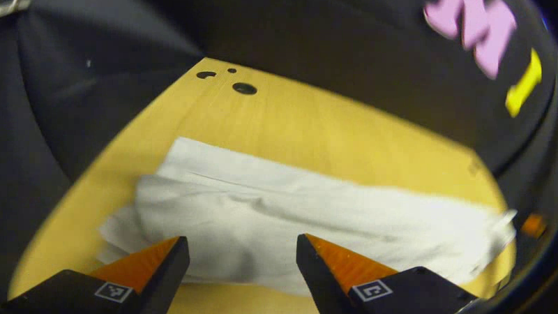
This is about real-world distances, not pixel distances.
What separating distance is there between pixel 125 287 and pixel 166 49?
2.236 ft

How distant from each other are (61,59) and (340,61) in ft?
2.39

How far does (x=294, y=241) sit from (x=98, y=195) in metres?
0.22

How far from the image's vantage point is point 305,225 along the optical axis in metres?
0.25

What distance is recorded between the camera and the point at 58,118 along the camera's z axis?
0.36m

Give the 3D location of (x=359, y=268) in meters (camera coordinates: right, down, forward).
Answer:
(0.044, 0.065, 0.097)

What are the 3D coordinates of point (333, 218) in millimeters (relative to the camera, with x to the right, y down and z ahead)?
(73, 90, 275)

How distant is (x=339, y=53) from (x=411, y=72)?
21.5cm

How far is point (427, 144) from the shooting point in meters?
0.61

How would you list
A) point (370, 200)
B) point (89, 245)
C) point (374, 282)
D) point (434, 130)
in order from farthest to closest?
point (434, 130), point (370, 200), point (89, 245), point (374, 282)

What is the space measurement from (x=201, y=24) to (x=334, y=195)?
1.838 ft

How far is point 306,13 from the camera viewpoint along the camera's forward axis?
16.31 inches

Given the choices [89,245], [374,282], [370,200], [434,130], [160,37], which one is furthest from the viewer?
[434,130]

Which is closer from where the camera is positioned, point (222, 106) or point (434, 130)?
point (222, 106)

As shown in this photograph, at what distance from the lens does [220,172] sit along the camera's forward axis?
28.0 cm

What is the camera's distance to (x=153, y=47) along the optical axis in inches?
19.24

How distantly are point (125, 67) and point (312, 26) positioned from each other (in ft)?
1.76

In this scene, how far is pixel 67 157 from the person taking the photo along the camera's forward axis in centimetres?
40.5

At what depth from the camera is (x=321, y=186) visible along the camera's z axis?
1.046 feet

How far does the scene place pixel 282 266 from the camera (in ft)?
0.67

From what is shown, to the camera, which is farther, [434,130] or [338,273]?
[434,130]

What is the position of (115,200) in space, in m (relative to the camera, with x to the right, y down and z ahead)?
(-0.169, 0.057, 0.185)

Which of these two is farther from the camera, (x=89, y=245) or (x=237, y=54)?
(x=237, y=54)
